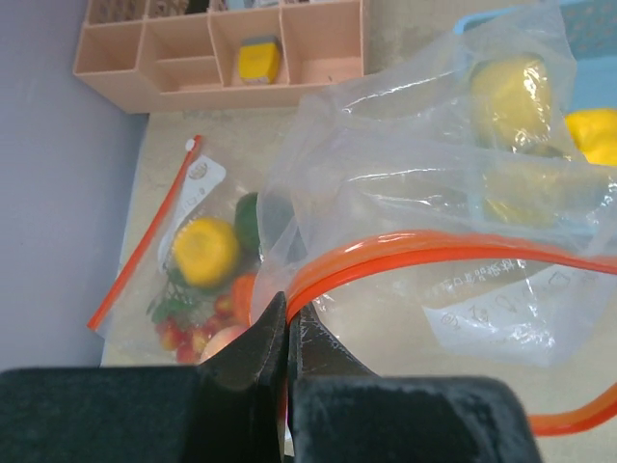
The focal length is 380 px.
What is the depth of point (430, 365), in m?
0.366
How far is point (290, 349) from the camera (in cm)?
8.8
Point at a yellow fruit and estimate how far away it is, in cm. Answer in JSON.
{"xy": [206, 246], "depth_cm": 37.7}
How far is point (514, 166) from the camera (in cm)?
18.0
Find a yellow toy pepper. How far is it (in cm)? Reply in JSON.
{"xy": [592, 127], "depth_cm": 31.0}
